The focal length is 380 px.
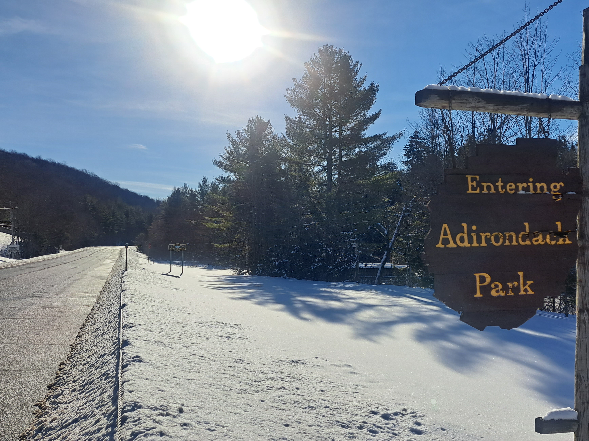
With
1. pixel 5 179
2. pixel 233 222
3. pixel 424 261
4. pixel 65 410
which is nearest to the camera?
pixel 424 261

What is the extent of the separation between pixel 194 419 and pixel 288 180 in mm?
20843

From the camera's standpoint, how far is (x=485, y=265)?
241cm

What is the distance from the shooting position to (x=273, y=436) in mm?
3306

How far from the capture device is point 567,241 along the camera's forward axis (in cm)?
244

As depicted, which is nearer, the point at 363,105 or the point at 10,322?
the point at 10,322

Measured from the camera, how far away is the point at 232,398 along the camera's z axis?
398 centimetres

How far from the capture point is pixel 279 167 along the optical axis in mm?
24763

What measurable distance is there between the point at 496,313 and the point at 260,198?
900 inches

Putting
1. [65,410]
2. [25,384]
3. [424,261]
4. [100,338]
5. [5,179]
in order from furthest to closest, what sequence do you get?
[5,179] → [100,338] → [25,384] → [65,410] → [424,261]

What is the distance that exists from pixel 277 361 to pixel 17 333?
5.08 m

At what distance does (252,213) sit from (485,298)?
23.6m

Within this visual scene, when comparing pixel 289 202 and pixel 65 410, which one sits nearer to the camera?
pixel 65 410

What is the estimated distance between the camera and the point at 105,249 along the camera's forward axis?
6543 cm

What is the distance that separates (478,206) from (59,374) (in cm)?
550

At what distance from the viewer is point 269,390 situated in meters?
4.33

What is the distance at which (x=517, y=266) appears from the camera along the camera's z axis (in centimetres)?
242

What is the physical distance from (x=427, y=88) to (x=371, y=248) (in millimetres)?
19529

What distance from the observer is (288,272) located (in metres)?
21.8

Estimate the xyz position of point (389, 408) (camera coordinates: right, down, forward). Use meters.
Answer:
(1.06, 2.07, 4.13)

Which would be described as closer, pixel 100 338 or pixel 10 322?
pixel 100 338

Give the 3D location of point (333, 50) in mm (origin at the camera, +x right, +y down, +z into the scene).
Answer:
(2309, -9845, 22035)

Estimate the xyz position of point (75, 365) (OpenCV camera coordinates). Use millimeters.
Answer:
(-2934, 1971, 5508)
